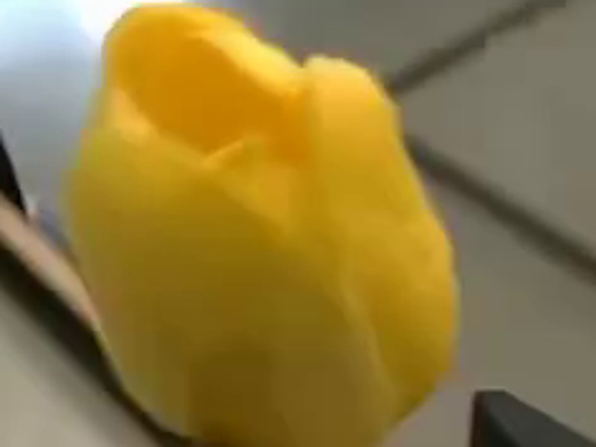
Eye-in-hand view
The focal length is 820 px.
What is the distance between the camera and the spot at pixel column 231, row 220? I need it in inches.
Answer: Somewhere near 3.0 in.
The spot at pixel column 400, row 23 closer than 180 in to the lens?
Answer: Yes
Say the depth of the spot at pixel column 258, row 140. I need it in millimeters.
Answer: It's 80 mm away.
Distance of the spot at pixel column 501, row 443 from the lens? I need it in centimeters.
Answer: Maybe 9.2 cm.
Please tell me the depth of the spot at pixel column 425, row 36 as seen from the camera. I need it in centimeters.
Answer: Close to 233.2 cm.
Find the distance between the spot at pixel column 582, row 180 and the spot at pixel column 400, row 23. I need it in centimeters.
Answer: Somewhere around 76.5 cm.
